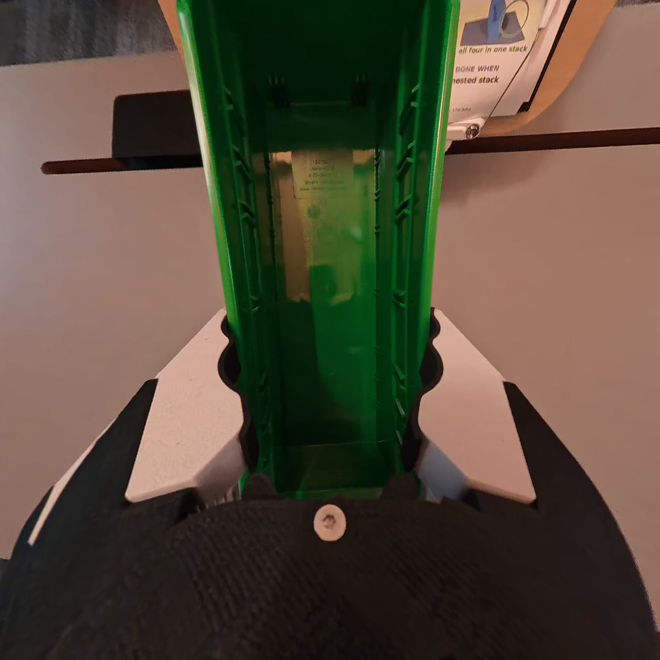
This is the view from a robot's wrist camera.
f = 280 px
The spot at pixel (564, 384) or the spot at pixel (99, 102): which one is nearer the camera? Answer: the spot at pixel (564, 384)
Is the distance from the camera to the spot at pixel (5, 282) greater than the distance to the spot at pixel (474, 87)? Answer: yep
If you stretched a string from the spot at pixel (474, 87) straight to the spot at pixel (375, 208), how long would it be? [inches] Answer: 6.4in
